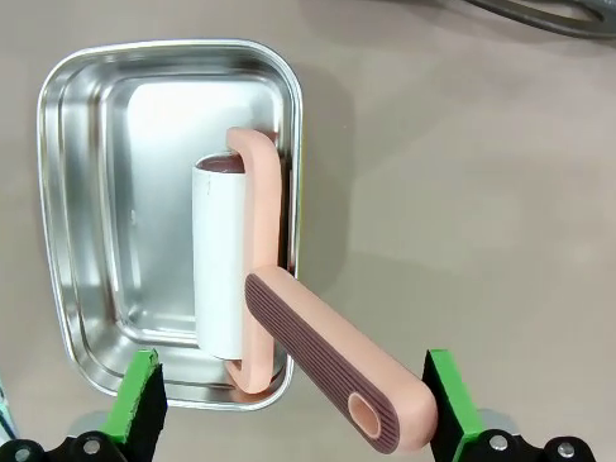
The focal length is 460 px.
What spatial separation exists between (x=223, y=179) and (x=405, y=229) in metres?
0.11

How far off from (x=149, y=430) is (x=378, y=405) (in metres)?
0.07

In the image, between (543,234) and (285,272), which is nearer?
(285,272)

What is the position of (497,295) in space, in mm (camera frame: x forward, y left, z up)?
(270, -119, -40)

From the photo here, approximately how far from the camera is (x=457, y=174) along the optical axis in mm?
250

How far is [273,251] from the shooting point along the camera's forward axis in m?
0.20

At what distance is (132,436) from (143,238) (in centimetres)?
17.4

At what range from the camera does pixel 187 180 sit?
0.832ft

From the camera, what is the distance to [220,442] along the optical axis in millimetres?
307

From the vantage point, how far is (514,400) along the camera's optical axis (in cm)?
29.4

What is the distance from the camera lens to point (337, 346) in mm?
147

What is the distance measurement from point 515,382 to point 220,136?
0.25 meters

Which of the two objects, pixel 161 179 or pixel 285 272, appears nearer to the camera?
pixel 285 272

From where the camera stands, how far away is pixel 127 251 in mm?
264

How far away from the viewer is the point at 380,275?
0.27 m

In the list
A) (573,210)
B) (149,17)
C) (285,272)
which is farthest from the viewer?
(573,210)

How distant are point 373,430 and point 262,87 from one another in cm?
17.9

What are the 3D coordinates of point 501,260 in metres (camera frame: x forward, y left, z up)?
(0.264, -0.118, -0.017)

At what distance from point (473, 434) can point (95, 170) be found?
230 mm

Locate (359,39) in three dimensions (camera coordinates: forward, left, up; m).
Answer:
(0.231, -0.028, 0.102)

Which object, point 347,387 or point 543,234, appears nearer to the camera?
point 347,387

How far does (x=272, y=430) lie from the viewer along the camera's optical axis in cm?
30.3

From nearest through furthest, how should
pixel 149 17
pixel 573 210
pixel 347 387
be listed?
pixel 347 387 → pixel 149 17 → pixel 573 210
